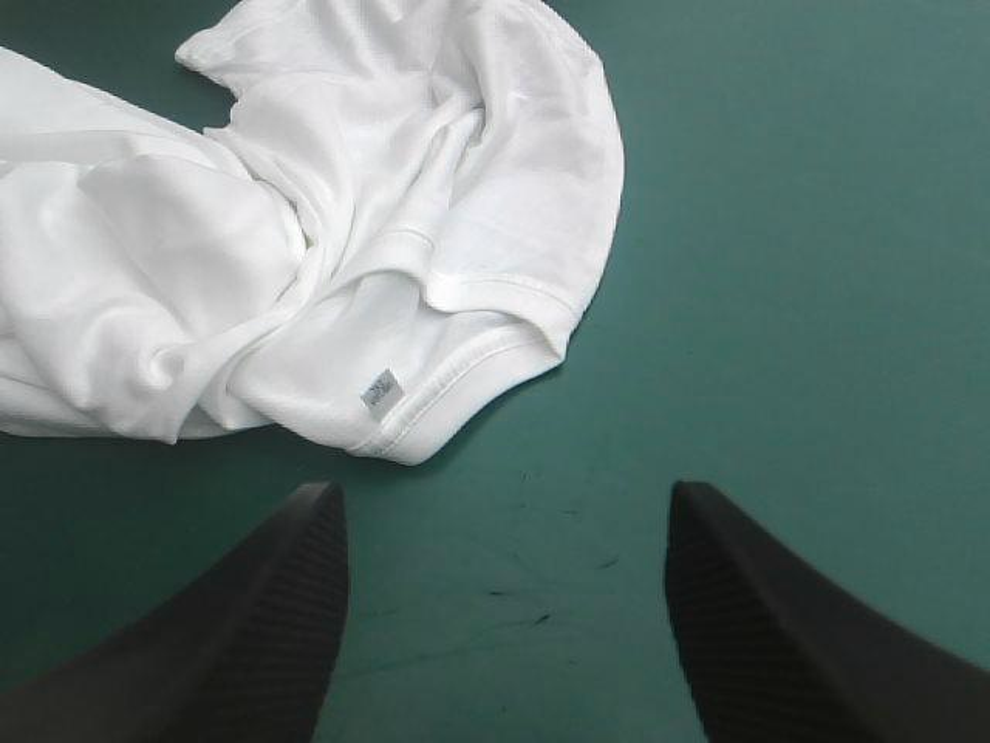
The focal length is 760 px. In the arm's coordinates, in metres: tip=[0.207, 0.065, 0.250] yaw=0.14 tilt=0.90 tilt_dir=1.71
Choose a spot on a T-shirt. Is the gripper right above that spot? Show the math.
T-shirt: at (311, 232)
Where the gripper would land: (489, 681)
Offset right in the image ≈ -0.088 m
Offset up in the image ≈ 0.192 m
Image right, in the arm's axes = (cos(yaw), sin(yaw)) = (cos(0.14), sin(0.14)) = (0.990, 0.140)
Image up, in the arm's axes = (-sin(yaw), cos(yaw)) = (-0.140, 0.990)
Move = offset right × image right + offset up × image up = -0.088 × (0.990, 0.140) + 0.192 × (-0.140, 0.990) = (-0.114, 0.178) m
New position = tip + move = (0.207, 0.065) + (-0.114, 0.178) = (0.093, 0.243) m
Distance to move = √((-0.114)² + 0.178²) = 0.211 m
Lined up (within 0.02 m)? 0.211 ≥ 0.02, so no
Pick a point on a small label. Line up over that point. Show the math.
Small label: at (379, 392)
Where the gripper would land: (489, 681)
Offset right in the image ≈ -0.048 m
Offset up in the image ≈ 0.108 m
Image right, in the arm's axes = (cos(yaw), sin(yaw)) = (cos(0.14), sin(0.14)) = (0.990, 0.140)
Image up, in the arm's axes = (-sin(yaw), cos(yaw)) = (-0.140, 0.990)
Move = offset right × image right + offset up × image up = -0.048 × (0.990, 0.140) + 0.108 × (-0.140, 0.990) = (-0.063, 0.100) m
New position = tip + move = (0.207, 0.065) + (-0.063, 0.100) = (0.144, 0.165) m
Distance to move = √((-0.063)² + 0.100²) = 0.118 m
Lined up already (within 0.02 m)? 0.118 ≥ 0.02, so no
